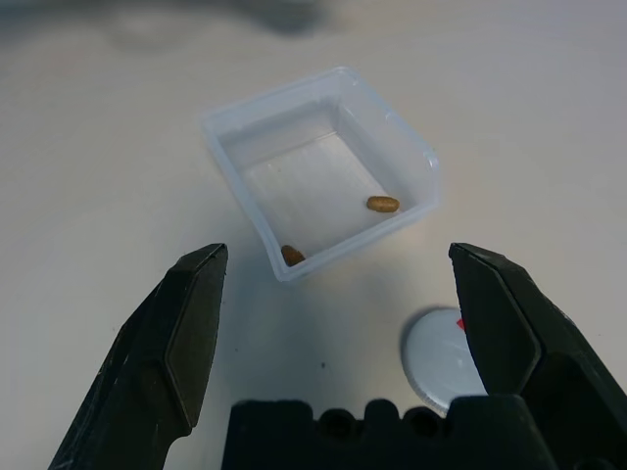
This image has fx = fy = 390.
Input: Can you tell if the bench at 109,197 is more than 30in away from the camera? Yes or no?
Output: no
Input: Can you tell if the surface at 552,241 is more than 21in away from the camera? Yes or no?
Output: no
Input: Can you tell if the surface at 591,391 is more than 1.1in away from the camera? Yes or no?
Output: yes
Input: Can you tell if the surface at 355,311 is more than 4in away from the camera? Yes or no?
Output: yes
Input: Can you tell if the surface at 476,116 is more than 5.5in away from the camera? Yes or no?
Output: yes
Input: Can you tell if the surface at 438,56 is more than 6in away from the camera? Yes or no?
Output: yes
